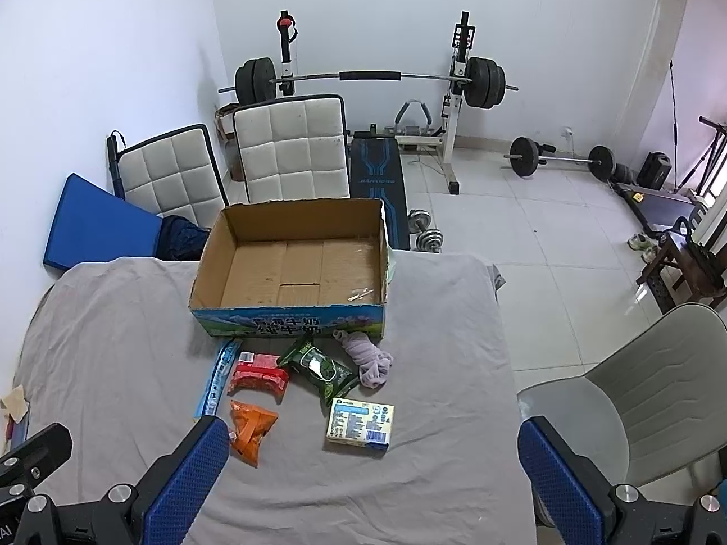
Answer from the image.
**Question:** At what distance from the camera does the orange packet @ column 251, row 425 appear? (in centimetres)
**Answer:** Maybe 58.9 centimetres.

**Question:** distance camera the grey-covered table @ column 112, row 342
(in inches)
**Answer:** Approximately 26.0 inches.

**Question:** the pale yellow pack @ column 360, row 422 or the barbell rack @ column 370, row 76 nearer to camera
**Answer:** The closer one is the pale yellow pack.

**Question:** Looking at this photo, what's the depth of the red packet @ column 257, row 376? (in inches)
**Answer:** 25.6 inches.

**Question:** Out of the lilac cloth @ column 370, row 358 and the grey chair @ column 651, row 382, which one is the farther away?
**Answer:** The grey chair is the farther one.

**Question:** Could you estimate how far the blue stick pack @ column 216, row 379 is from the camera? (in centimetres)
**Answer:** 64.6 centimetres, roughly.

